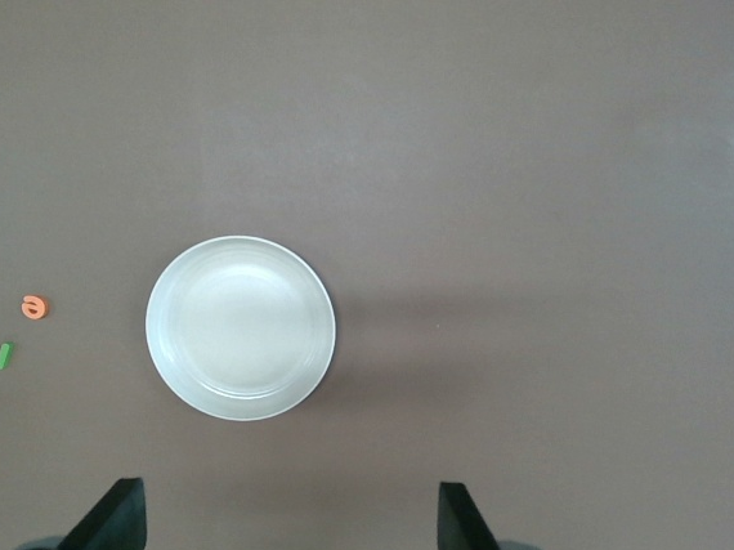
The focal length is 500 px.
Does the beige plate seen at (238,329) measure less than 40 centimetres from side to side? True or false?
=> true
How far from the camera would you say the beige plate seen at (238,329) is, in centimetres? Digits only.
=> 54.2
